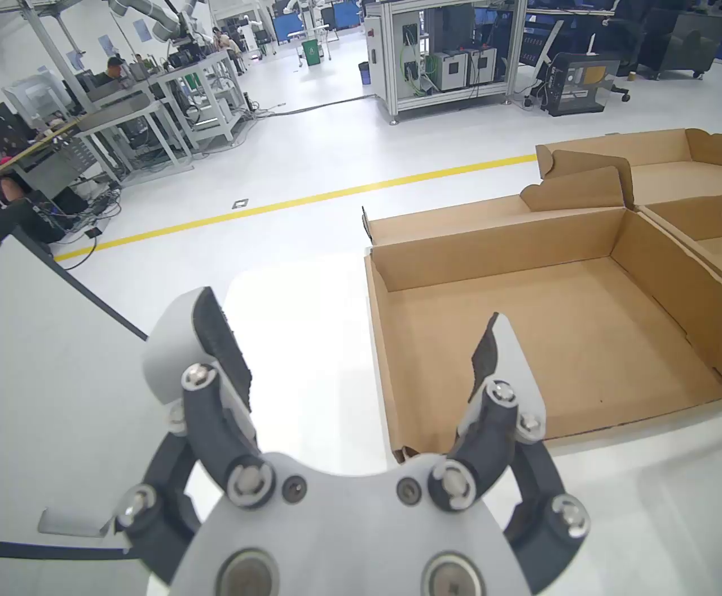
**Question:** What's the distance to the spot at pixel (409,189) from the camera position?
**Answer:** 181.9 cm

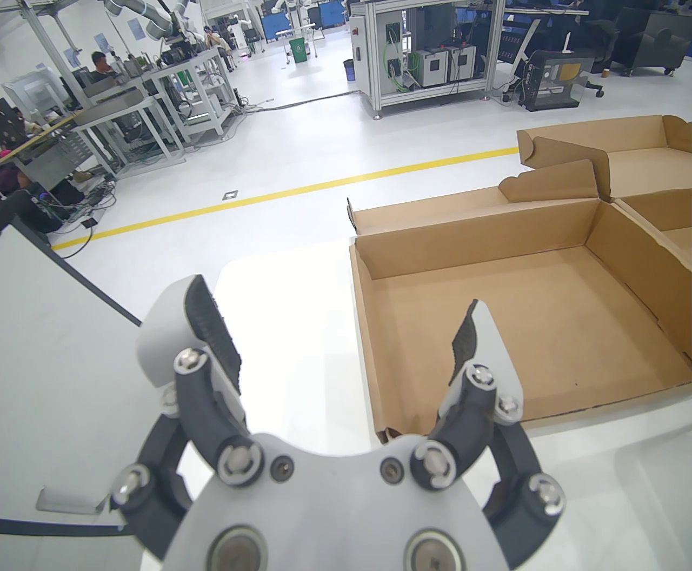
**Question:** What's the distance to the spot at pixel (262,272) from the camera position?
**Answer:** 41.0 cm

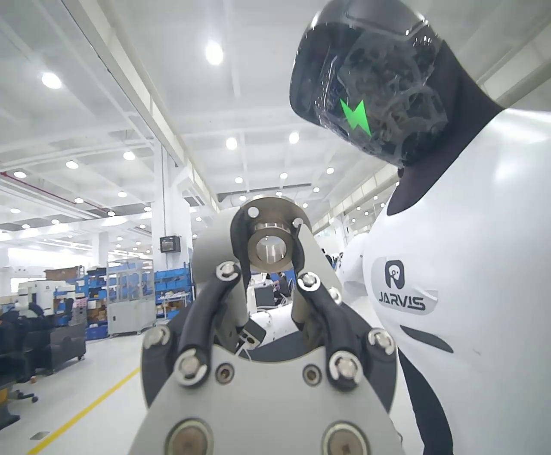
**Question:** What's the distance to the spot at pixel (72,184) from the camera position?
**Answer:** 595.5 cm

